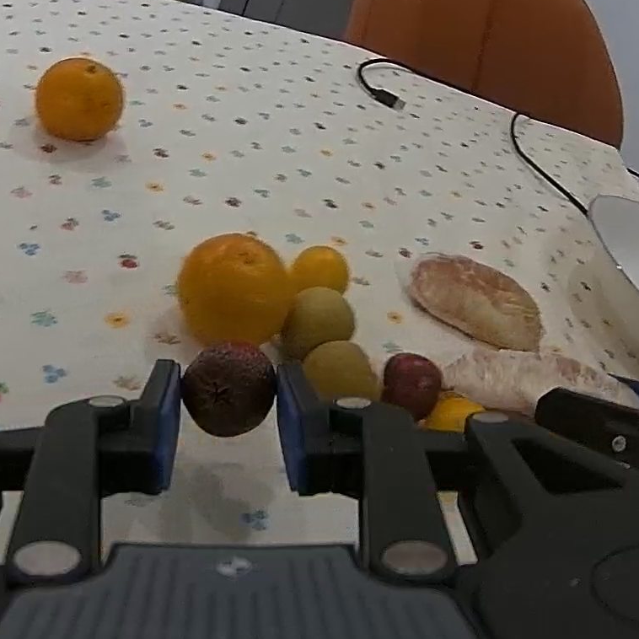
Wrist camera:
Would a robot that believes the dark brown round fruit near (231,380) is further right than the orange near (77,99) in this view be mistaken?

No.

Reading the image from its top edge downward, does the dark brown round fruit near (231,380) come before the orange near (77,99)?

No.

Suppose the image were accidentally flipped horizontally. Would the dark brown round fruit near (231,380) then show up to the left or right of the orange near (77,99)?

Left.

In a Cartesian frame with y pointing up over the image, would subtracting the y of the dark brown round fruit near (231,380) from the y of the orange near (77,99) give a positive or negative number?

Positive.

If the orange near (77,99) is ranked as less distant from the camera than the dark brown round fruit near (231,380), is that ranking correct or wrong?

Wrong.

